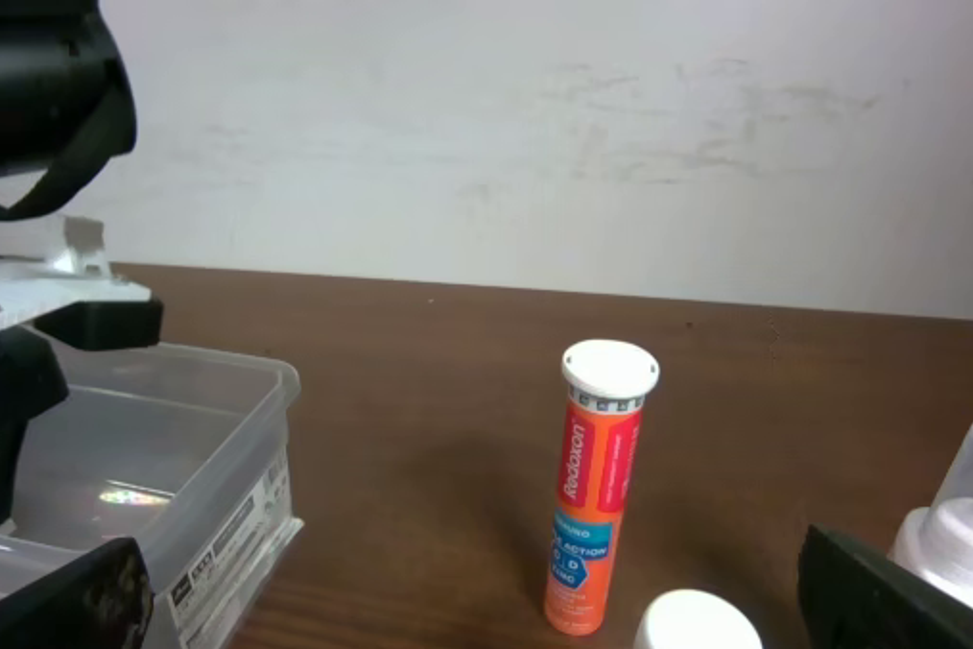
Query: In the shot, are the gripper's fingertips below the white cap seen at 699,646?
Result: No.
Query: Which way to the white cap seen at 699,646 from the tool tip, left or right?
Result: Easy: right.
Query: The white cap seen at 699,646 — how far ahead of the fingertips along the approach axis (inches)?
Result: 1.4 in from the fingertips.
